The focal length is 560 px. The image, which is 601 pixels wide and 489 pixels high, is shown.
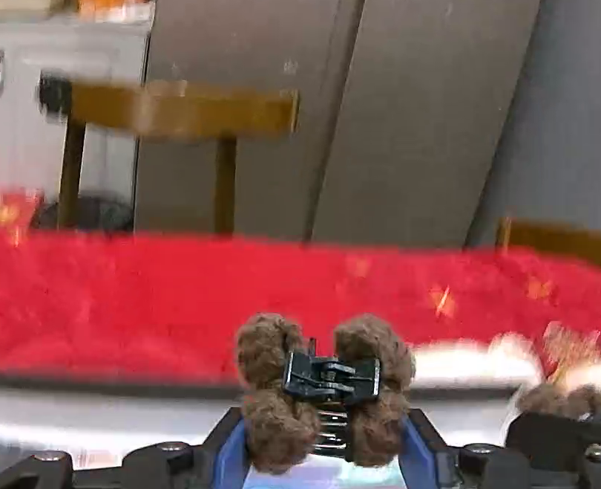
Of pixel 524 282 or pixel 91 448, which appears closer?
pixel 91 448

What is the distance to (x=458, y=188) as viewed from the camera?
145.2 cm

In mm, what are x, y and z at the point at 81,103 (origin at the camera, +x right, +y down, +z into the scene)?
(-373, -244, 877)

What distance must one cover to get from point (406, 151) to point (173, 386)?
120.1 centimetres

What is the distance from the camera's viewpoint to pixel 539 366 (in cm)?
37.1

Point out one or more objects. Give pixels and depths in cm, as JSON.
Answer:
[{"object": "bench", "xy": [182, 110], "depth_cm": 89.3}]

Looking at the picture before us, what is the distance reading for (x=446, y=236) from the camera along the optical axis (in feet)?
5.00

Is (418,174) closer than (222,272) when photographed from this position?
No

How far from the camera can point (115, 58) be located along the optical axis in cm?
144.0

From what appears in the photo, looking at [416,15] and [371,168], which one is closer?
[416,15]

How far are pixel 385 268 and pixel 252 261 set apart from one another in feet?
0.38

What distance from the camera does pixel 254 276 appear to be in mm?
421

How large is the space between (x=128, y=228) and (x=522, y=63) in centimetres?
112.8

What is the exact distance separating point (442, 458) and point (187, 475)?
5.2 cm

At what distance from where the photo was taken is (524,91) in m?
1.39

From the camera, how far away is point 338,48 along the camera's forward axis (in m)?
1.21

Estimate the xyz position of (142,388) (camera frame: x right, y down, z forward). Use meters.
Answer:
(-0.075, 0.066, 0.247)

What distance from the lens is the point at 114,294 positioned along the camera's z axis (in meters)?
0.36
